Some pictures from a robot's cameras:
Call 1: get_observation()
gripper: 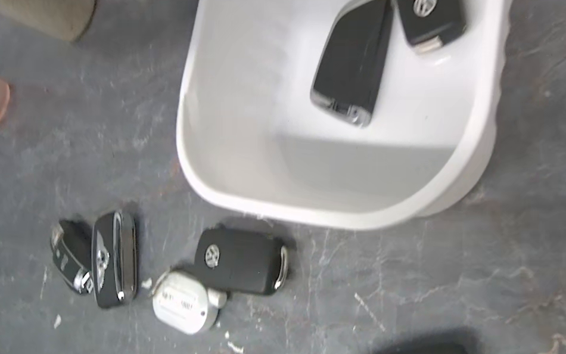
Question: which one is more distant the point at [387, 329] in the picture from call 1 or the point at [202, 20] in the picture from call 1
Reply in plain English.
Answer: The point at [202, 20] in the picture from call 1 is farther.

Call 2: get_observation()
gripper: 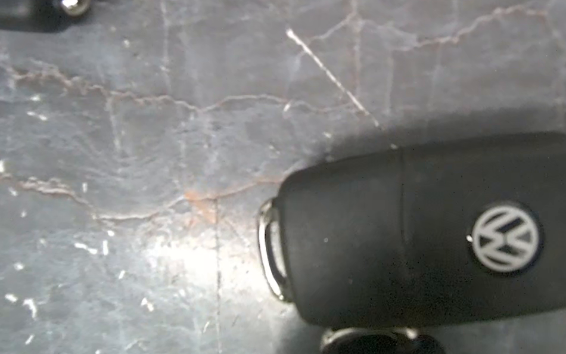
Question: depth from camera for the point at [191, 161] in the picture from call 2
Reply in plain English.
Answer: It's roughly 11 cm from the lens.

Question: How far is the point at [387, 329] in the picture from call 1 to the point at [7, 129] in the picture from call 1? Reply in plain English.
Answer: 51 cm or so.

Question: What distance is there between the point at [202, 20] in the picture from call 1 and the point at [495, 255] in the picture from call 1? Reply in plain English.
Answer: Straight line: 19 cm.

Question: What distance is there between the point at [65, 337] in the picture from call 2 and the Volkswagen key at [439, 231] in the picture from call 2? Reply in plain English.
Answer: Estimated: 11 cm.

